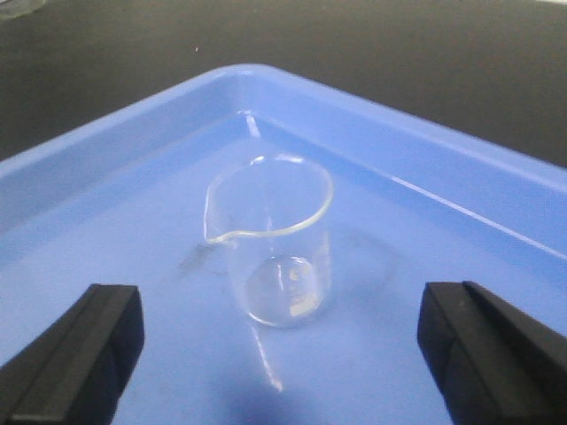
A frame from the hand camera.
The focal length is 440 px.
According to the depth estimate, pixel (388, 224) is 235 millimetres from the camera.
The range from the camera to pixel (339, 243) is 231 millimetres.
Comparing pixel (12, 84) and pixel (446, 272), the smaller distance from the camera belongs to pixel (446, 272).
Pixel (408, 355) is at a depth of 183 millimetres.
